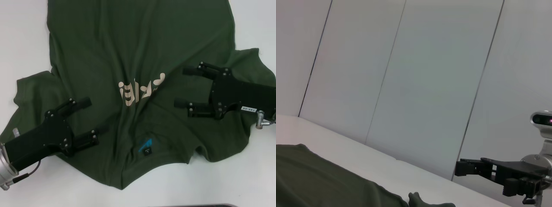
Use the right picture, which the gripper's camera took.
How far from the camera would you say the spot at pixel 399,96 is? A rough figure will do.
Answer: 102 cm
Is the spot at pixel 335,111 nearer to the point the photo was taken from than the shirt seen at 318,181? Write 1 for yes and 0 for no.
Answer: 0
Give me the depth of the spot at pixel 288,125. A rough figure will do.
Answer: 99 cm
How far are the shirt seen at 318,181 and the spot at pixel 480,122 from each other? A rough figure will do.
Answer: 55 cm
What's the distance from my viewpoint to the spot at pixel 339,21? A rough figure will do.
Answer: 118 cm
